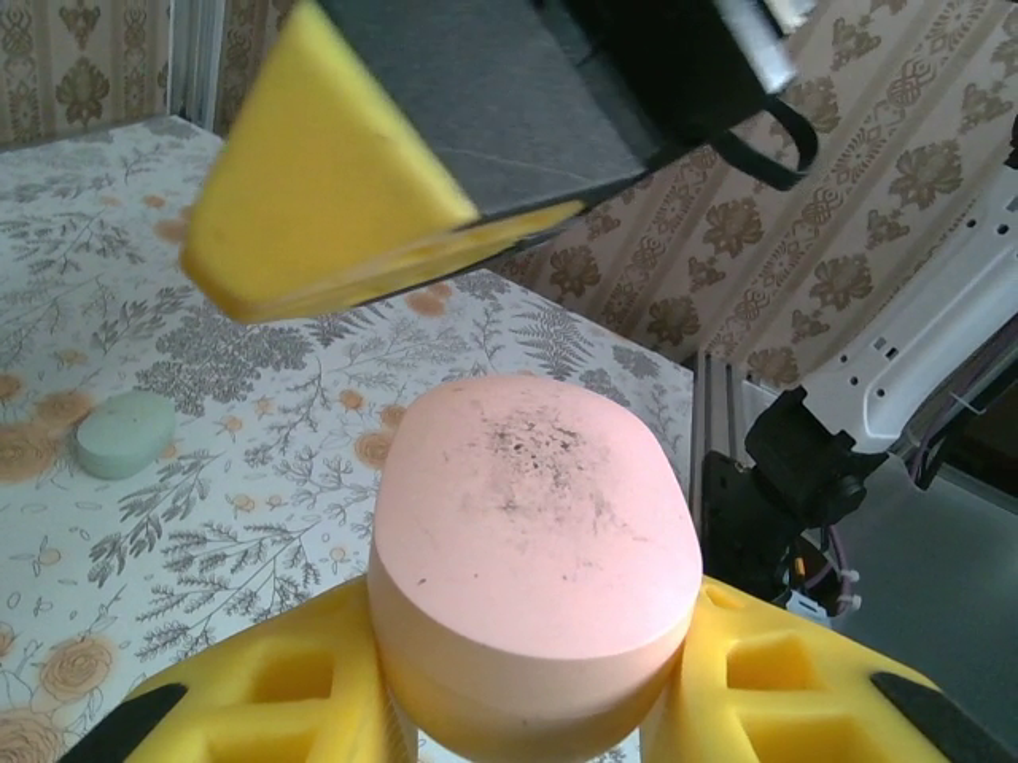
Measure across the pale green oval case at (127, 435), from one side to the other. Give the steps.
Physical size ≈ 4.7 cm
Opposite edges: (103, 401), (148, 464)
Size in pixels = √((148 − 103)² + (464 − 401)²) = 77 px
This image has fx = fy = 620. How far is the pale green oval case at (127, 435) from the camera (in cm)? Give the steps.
Depth = focal length × physical size / size in pixels = 620 × 4.7 / 77 = 37.8 cm
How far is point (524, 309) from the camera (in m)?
0.708
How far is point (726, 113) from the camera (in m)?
0.105
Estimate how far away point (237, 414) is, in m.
0.439
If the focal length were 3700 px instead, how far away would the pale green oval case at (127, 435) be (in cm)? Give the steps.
Depth = focal length × physical size / size in pixels = 3700 × 4.7 / 77 = 225.8 cm
